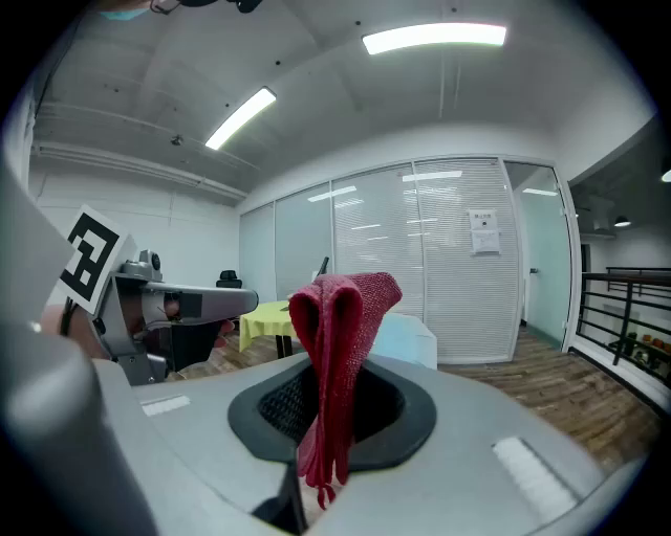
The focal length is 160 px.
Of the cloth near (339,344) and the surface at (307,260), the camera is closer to the cloth near (339,344).
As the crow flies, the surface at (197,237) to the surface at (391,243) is 12 ft.
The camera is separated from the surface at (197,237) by 8 ft.
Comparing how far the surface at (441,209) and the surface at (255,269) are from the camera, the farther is the surface at (255,269).
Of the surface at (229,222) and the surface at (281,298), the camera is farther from the surface at (229,222).
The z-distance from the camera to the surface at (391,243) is 6 ft.
